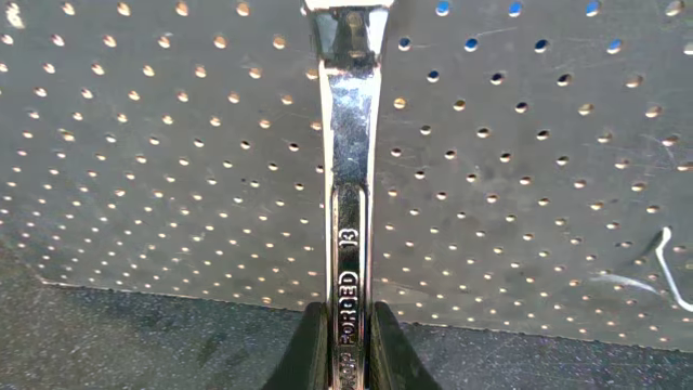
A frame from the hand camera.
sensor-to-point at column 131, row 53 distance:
15.9 cm.
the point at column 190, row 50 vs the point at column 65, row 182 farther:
The point at column 65, row 182.
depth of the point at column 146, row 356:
26.3 cm.
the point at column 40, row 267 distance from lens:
29.5 cm.
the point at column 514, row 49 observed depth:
13.5 cm.
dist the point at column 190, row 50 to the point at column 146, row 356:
23.0 cm.
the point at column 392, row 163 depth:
17.8 cm.
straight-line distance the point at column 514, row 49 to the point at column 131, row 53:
16.5 cm.
